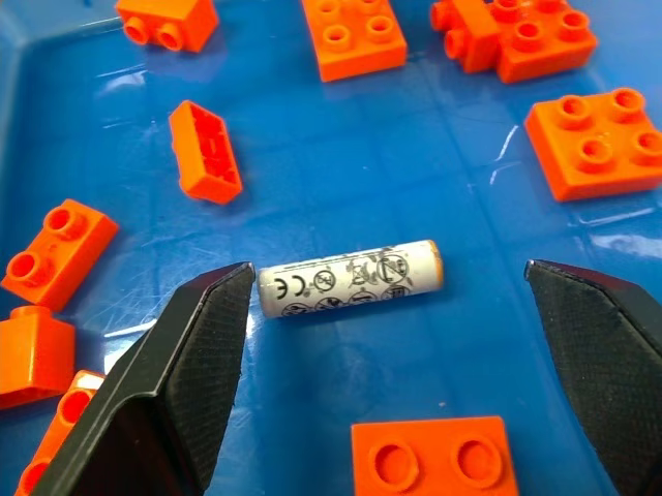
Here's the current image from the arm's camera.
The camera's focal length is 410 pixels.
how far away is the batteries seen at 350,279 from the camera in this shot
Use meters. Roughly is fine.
0.11 meters
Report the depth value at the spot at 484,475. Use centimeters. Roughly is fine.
8 centimeters
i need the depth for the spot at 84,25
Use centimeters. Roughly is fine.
18 centimeters
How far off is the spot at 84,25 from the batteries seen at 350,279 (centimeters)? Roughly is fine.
17 centimeters
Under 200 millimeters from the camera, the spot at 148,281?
yes
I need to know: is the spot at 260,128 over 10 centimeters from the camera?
yes
